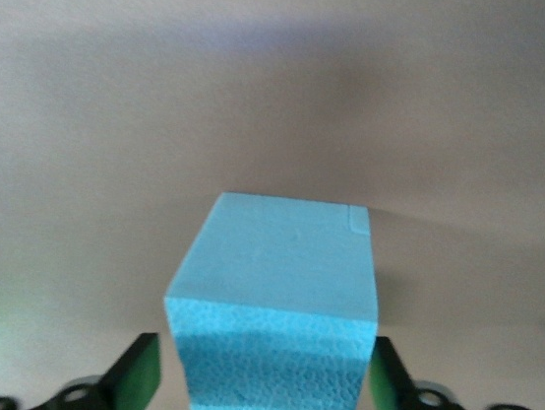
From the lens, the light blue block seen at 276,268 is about 11 centimetres away.
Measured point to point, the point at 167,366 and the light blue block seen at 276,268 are 14 centimetres apart.
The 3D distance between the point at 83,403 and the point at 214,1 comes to 12 centimetres.
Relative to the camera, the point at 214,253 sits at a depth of 12 centimetres.
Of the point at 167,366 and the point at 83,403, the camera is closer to the point at 83,403.
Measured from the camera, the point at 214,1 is 12 centimetres away.
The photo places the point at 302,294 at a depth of 10 centimetres.
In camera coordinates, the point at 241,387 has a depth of 12 centimetres.
